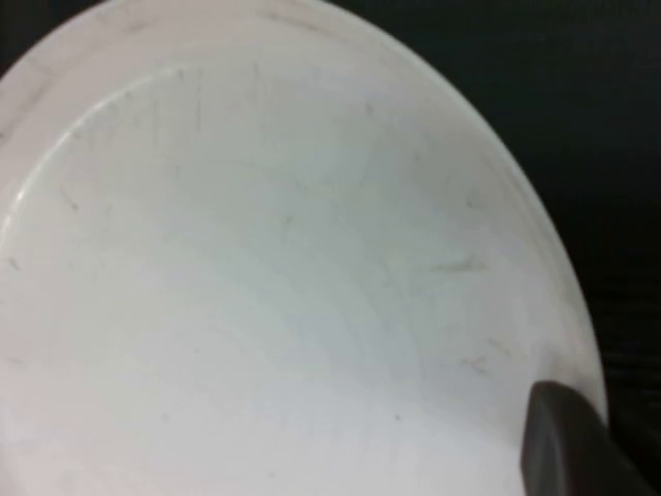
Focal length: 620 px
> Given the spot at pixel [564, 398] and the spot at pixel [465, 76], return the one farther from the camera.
The spot at pixel [465, 76]
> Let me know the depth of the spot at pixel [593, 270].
17.3 cm
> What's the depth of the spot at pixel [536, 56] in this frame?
17.8 cm
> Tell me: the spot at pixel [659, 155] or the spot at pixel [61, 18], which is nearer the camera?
The spot at pixel [659, 155]
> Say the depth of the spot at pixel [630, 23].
17.0 cm
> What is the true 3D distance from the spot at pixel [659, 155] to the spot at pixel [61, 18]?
19.9 cm
